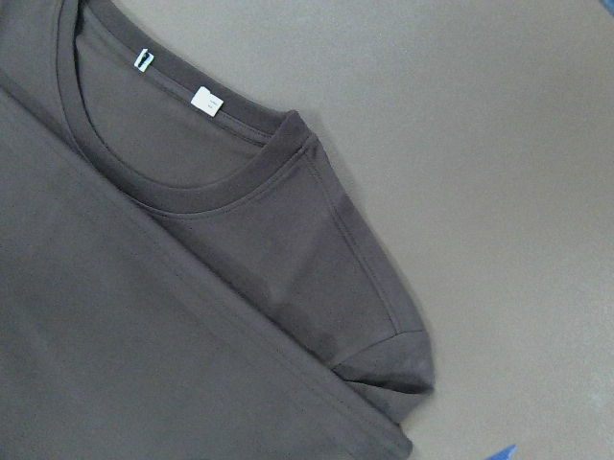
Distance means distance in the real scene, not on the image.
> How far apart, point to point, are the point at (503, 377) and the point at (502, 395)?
Around 1.1 centimeters
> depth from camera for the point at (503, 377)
Around 26.0 centimeters
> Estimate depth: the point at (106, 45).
Around 30.3 centimeters
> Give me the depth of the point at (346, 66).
Around 26.7 centimeters
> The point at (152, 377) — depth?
Around 31.4 centimeters
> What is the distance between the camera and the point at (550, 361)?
Around 25.3 centimeters
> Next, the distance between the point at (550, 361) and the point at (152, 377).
Around 25.8 centimeters
